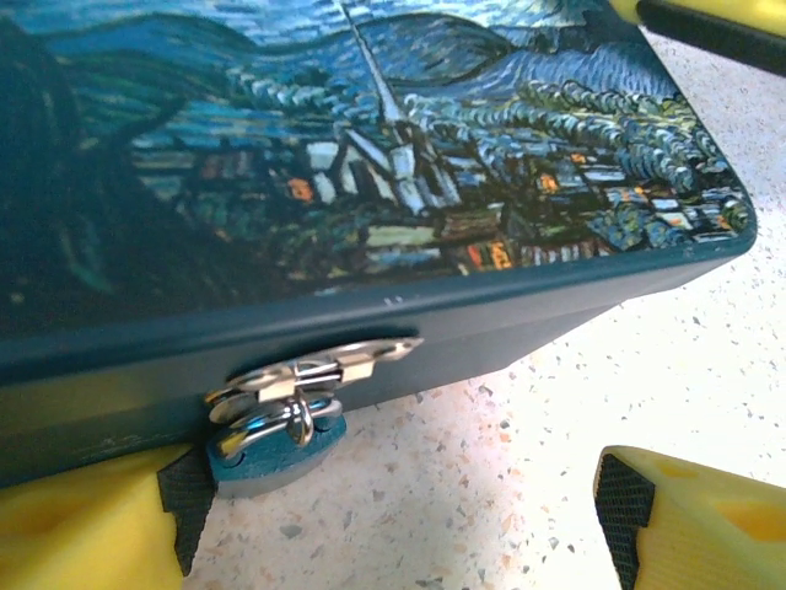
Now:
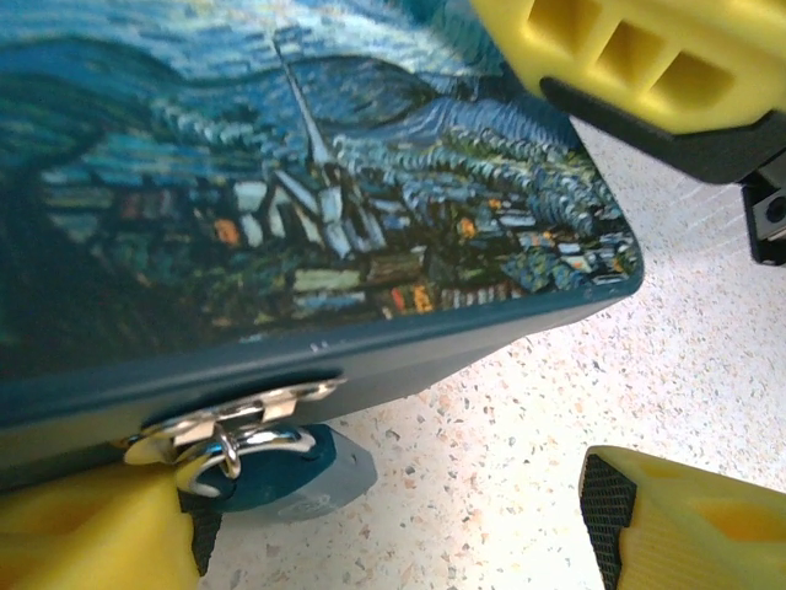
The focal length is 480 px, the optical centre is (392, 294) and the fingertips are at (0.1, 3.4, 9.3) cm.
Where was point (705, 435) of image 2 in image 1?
out of view
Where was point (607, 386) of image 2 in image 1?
[709, 342]
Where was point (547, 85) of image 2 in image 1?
[644, 7]
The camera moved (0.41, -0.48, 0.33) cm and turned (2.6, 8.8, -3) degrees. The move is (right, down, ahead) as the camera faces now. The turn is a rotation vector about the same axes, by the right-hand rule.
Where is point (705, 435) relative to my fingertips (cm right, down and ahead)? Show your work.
Match in image 1: out of view, so can't triangulate
Depth by eye ≈ 22.4 cm
Right of the camera ≈ 14.8 cm
Down from the camera ≈ 6.7 cm
Offset = (right, down, depth) - fingertips = (14.8, 6.7, 22.4) - (0.1, 3.4, 9.3) = (14.7, 3.3, 13.1) cm
Between the fingers? no
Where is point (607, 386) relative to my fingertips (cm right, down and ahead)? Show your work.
Match in image 1: (709, 342)
Lens distortion: small
Without the rotation = (709, 342) rotated by (-2.6, -8.8, 3) degrees = (611, 373)
Parallax in y = 373 - 386 = -13 px
Pixels from centre = 373 - 294 = 79 px
Depth = (focal length · move down - pixels from centre · move ahead) / parallax = (480 · (-0.48) - 79 · 0.33) / (-13) = (-230.4 - 26.07) / (-13) = -256.47 / (-13) = 19.7 cm
Right of the camera = (x - centre x) · depth / focal length = (607 - 392) · 19.7 / 480 = 8.8 cm
Down from the camera = (y - centre y) · depth / focal length = (386 - 294) · 19.7 / 480 = 3.8 cm
Offset = (right, down, depth) - fingertips = (8.8, 3.8, 19.7) - (0.1, 3.4, 9.3) = (8.7, 0.4, 10.4) cm
Between the fingers? no
